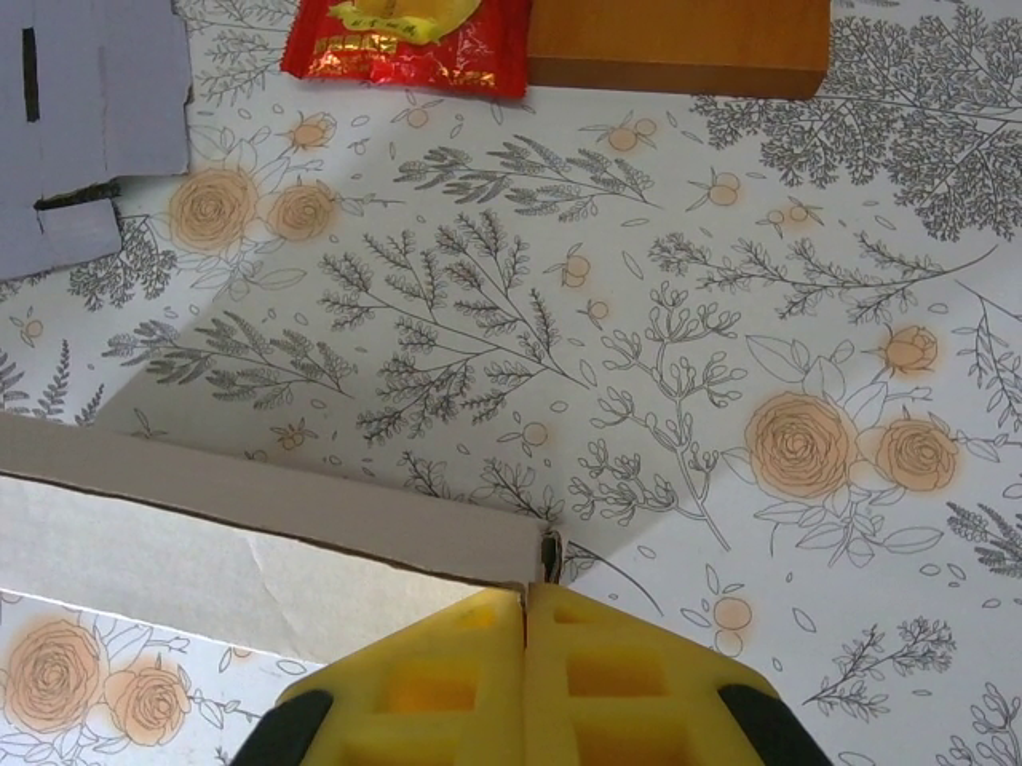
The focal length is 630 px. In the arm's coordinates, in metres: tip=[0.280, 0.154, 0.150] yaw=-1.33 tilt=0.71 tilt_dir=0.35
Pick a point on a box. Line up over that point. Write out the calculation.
Box: at (246, 554)
Where the gripper would land: (556, 579)
Gap right in the image ≈ -0.043 m
Gap up in the image ≈ 0.010 m
Image right, in the arm's axes = (cos(yaw), sin(yaw)) = (cos(-1.33), sin(-1.33)) = (0.238, -0.971)
Image up, in the arm's axes = (-sin(yaw), cos(yaw)) = (0.971, 0.238)
Move = gap right * image right + gap up * image up = -0.043 * (0.238, -0.971) + 0.010 * (0.971, 0.238) = (-0.001, 0.044) m
New position = tip + move = (0.280, 0.154) + (-0.001, 0.044) = (0.279, 0.198) m
Length of the move = sqrt((-0.001)^2 + 0.044^2) = 0.044 m
Lined up before the move (within 0.02 m)? 0.044 >= 0.02, so no
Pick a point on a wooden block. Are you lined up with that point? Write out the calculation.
Wooden block: at (760, 48)
Where the gripper would land: (556, 579)
Gap right in the image ≈ 0.089 m
Gap up in the image ≈ 0.202 m
Image right, in the arm's axes = (cos(yaw), sin(yaw)) = (cos(-1.33), sin(-1.33)) = (0.238, -0.971)
Image up, in the arm's axes = (-sin(yaw), cos(yaw)) = (0.971, 0.238)
Move = gap right * image right + gap up * image up = 0.089 * (0.238, -0.971) + 0.202 * (0.971, 0.238) = (0.217, -0.038) m
New position = tip + move = (0.280, 0.154) + (0.217, -0.038) = (0.497, 0.116) m
Length of the move = sqrt(0.217^2 + (-0.038)^2) = 0.220 m
Lined up (within 0.02 m)? 0.220 >= 0.02, so no
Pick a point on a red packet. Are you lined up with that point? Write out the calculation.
Red packet: at (481, 59)
Where the gripper would land: (556, 579)
Gap right in the image ≈ -0.024 m
Gap up in the image ≈ 0.209 m
Image right, in the arm's axes = (cos(yaw), sin(yaw)) = (cos(-1.33), sin(-1.33)) = (0.238, -0.971)
Image up, in the arm's axes = (-sin(yaw), cos(yaw)) = (0.971, 0.238)
Move = gap right * image right + gap up * image up = -0.024 * (0.238, -0.971) + 0.209 * (0.971, 0.238) = (0.197, 0.073) m
New position = tip + move = (0.280, 0.154) + (0.197, 0.073) = (0.477, 0.227) m
Length of the move = sqrt(0.197^2 + 0.073^2) = 0.210 m
Lined up (within 0.02 m)? 0.210 >= 0.02, so no
